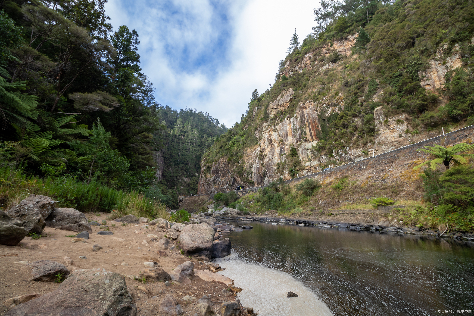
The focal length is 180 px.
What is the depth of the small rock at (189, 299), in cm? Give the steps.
Edge pixels: (182, 297), (195, 300)
Physical size ≈ 19.6 cm
Size in the image = √((195 − 182)² + (300 − 297)²) = 13 px
Distance from the camera = focal length × physical size ÷ size in the image = 180 × 19.6 ÷ 13 = 271.4 cm
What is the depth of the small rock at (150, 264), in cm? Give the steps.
Edge pixels: (143, 264), (157, 263)
Physical size ≈ 26.6 cm
Size in the image = √((157 − 143)² + (264 − 263)²) = 14 px
Distance from the camera = focal length × physical size ÷ size in the image = 180 × 26.6 ÷ 14 = 342.0 cm
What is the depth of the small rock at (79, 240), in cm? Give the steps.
Edge pixels: (71, 240), (86, 240)
Physical size ≈ 30.3 cm
Size in the image = 86 − 71 = 15 px
Distance from the camera = focal length × physical size ÷ size in the image = 180 × 30.3 ÷ 15 = 363.6 cm
